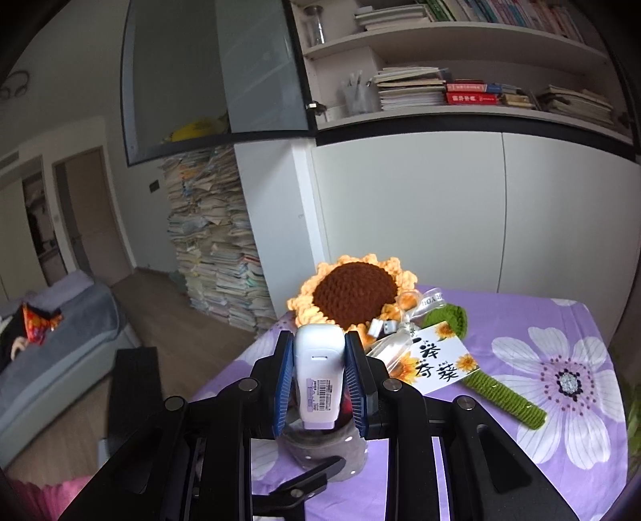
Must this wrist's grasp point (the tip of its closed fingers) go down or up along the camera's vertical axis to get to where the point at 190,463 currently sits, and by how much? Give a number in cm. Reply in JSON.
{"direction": "down", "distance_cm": 2.0}

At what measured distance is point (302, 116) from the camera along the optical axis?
59.6 cm

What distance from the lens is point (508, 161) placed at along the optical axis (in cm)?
40.3

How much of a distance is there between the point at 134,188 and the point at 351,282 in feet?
9.642

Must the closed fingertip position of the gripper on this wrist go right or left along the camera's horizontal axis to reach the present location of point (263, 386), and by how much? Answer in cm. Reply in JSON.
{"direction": "left", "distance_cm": 2.1}

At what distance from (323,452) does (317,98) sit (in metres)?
0.809

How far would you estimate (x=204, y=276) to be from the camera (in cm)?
133.3

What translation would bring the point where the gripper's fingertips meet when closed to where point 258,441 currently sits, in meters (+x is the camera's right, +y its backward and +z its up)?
(-0.066, -0.089, -0.146)

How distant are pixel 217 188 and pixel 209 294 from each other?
68.6 centimetres

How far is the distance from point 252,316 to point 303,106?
97.7cm

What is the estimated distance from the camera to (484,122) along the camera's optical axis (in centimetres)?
40.8

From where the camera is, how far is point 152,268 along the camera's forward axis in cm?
261.6

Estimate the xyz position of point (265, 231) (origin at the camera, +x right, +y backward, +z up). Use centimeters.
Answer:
(-17.7, -79.7, 14.0)

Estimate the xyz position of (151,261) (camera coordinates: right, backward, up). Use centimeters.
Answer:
(-204.9, -253.4, 14.9)

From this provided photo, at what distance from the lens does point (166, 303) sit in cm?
176.1

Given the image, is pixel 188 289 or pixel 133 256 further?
pixel 133 256

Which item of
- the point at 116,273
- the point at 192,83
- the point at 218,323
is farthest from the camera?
the point at 116,273

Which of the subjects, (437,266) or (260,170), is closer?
(437,266)

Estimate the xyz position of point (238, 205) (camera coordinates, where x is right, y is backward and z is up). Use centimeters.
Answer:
(-31.5, -91.6, 27.2)

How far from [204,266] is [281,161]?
89.4 cm

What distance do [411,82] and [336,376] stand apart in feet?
2.302

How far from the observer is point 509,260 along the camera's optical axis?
0.502 meters

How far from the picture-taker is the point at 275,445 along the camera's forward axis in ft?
0.698

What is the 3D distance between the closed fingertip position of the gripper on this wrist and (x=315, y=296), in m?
0.255

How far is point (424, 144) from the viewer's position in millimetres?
497

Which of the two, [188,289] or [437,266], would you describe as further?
[188,289]

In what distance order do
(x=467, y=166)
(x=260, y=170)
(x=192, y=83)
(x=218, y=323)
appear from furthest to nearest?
(x=218, y=323)
(x=260, y=170)
(x=467, y=166)
(x=192, y=83)
